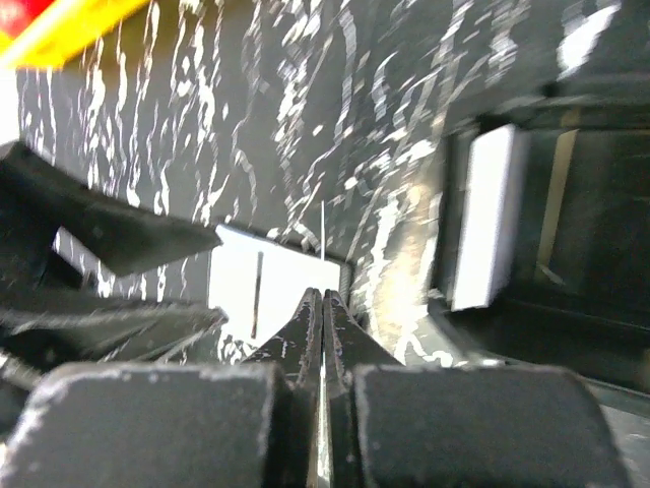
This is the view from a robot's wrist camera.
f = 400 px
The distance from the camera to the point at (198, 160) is 38cm.
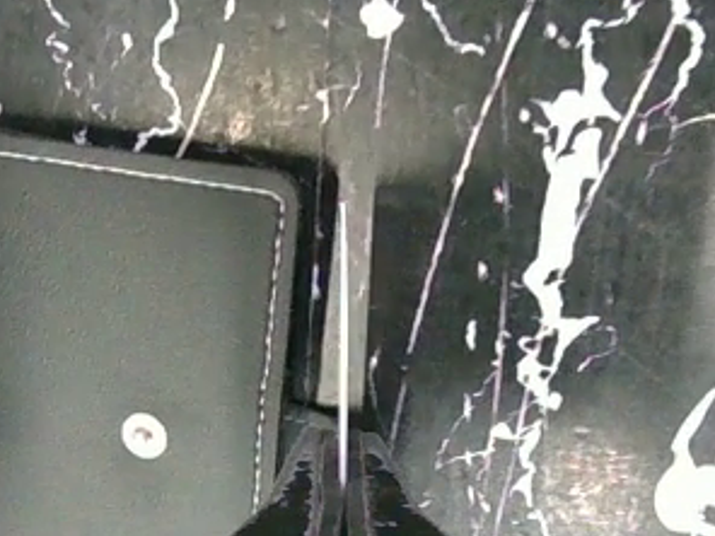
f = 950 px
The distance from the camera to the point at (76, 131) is 18cm.
